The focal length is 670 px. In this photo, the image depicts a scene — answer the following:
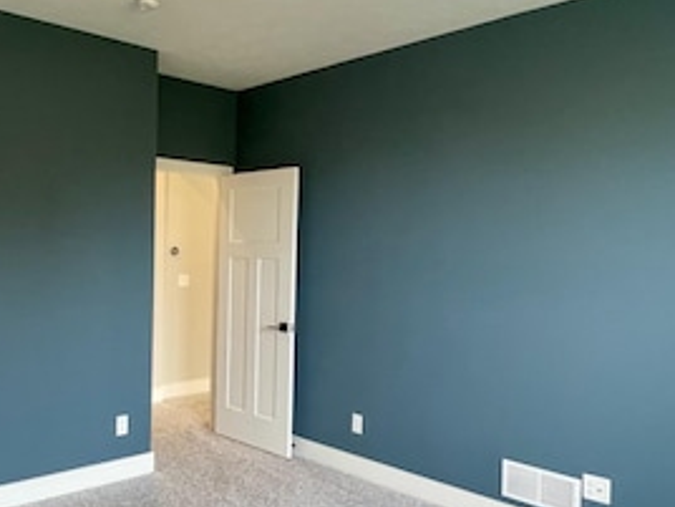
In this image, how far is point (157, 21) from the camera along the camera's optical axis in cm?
366

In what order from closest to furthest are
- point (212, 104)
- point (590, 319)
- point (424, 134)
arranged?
1. point (590, 319)
2. point (424, 134)
3. point (212, 104)

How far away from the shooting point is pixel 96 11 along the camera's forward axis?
3499 mm

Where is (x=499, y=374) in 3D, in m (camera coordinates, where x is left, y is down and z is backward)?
(-0.84, 0.66, -3.81)

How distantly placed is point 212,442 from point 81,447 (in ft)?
4.23

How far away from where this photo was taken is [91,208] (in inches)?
151

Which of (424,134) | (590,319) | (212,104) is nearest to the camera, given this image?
(590,319)

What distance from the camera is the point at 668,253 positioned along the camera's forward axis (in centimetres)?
329

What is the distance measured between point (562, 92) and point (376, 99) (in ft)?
3.96

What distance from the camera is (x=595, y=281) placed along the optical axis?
3505 millimetres

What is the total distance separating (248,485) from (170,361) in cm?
251

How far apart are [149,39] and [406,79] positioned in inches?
62.6

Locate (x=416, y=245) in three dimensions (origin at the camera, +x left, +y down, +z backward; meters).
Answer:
(-0.44, -0.04, -4.21)

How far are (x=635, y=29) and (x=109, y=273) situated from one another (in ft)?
9.96

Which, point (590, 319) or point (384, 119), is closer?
point (590, 319)

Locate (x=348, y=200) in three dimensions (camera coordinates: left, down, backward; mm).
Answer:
(-33, -350, -4567)

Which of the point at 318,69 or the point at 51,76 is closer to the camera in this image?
the point at 51,76

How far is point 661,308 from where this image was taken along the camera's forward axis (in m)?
3.30

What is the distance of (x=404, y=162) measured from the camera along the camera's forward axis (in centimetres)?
429

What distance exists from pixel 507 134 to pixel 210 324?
382 centimetres

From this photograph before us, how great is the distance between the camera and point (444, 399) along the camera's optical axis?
4033mm

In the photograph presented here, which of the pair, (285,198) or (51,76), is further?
(285,198)

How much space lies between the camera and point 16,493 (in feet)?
11.4
